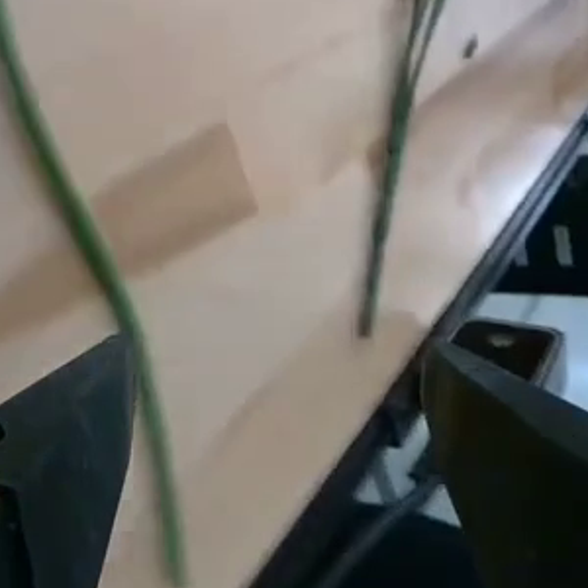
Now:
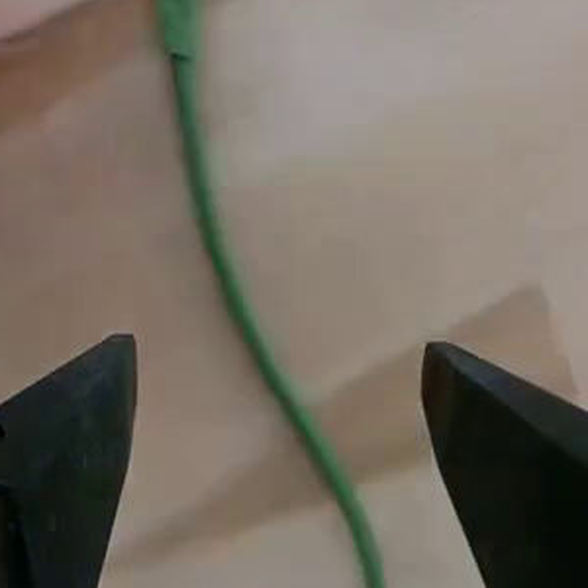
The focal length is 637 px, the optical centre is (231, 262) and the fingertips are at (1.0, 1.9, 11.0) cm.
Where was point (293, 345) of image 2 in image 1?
[71, 140]
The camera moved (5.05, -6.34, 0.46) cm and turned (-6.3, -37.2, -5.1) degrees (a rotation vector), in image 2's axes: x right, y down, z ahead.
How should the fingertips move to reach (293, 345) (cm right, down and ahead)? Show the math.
In image 1: (71, 140)
Lens distortion: small
Corrected for the turn = (71, 140) rotated by (6.3, 37.2, 5.1) degrees = (521, 58)
Parallax in y = 58 - 345 = -287 px
Pixels from centre = 58 - 262 = -204 px
Depth = (focal length · move down - pixels from centre · move ahead) / parallax = (637 · (-6.34) - (-204) · 0.46) / (-287) = (-4038.58 - (-93.84)) / (-287) = -3944.74 / (-287) = 13.7 cm
Right of the camera = (x - centre x) · depth / focal length = (293 - 231) · 13.7 / 637 = 1.3 cm
Down from the camera = (y - centre y) · depth / focal length = (345 - 262) · 13.7 / 637 = 1.8 cm
Offset = (right, down, depth) - fingertips = (1.3, 1.8, 13.7) - (1.0, 1.9, 11.0) = (0.3, -0.1, 2.7) cm
Between the fingers? no
